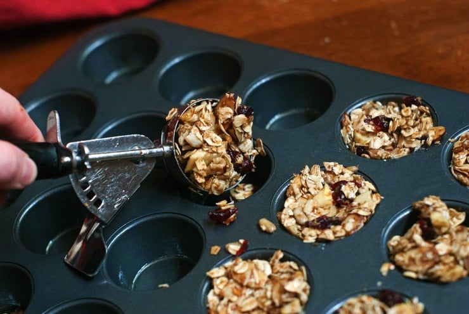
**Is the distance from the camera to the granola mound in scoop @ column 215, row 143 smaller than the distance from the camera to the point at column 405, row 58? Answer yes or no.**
yes

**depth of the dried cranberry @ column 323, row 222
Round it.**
53 cm

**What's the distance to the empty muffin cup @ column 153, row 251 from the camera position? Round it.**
58 cm

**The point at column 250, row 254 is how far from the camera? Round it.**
53 cm

